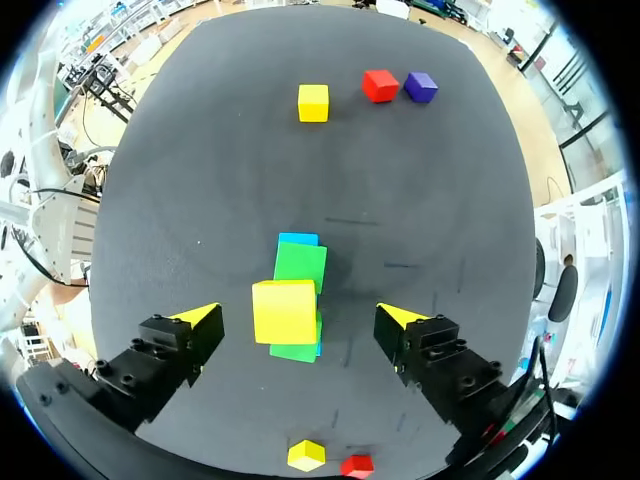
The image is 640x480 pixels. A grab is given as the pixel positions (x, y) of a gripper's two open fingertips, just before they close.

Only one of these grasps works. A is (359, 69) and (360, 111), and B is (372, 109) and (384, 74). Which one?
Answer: B

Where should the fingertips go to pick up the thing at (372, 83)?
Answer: [[354, 96], [402, 89]]

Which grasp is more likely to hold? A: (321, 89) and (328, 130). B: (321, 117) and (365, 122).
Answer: A

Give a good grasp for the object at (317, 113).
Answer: [[290, 109], [336, 108]]

